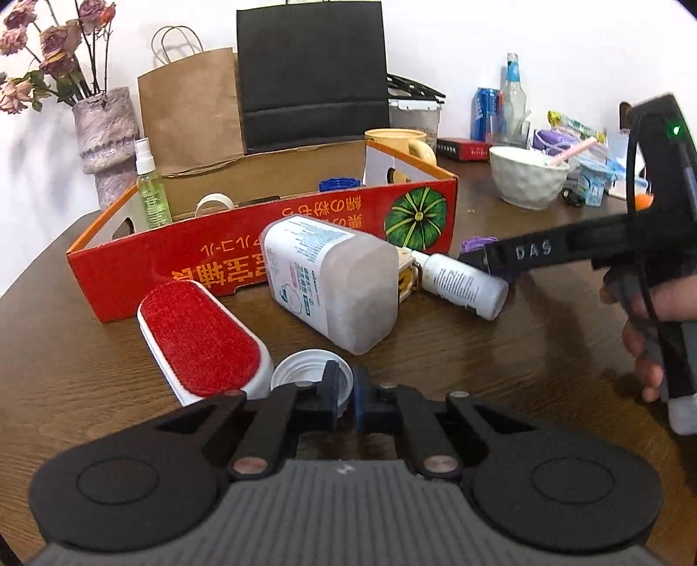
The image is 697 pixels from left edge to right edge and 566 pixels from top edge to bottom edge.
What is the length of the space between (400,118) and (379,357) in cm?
50.2

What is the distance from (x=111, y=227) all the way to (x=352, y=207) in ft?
0.81

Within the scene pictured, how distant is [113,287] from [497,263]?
281 mm

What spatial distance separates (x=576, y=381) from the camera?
6.22 inches

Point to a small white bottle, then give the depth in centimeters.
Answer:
(462, 281), 21.1 centimeters

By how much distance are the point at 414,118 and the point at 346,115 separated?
13.2 cm

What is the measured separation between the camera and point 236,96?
0.48m

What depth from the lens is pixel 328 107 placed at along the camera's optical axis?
495 millimetres

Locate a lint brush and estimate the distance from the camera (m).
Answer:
[201, 338], 0.169 m

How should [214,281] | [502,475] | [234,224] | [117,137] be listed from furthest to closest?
1. [117,137]
2. [214,281]
3. [234,224]
4. [502,475]

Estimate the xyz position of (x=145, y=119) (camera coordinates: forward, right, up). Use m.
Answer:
(0.482, -0.395, 0.334)

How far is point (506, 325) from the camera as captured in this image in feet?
0.68

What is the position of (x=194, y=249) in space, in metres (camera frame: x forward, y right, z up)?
(0.218, -0.111, 0.030)

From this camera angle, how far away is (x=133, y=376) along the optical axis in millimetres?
180

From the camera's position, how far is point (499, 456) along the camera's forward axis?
5.8 centimetres

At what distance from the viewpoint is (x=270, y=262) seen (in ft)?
0.68

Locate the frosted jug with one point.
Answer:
(336, 279)

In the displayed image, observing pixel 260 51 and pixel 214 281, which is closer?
pixel 214 281

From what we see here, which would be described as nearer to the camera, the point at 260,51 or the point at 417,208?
the point at 417,208

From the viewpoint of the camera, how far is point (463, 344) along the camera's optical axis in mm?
195

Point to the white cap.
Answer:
[305, 375]

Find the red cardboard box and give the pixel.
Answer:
(257, 257)
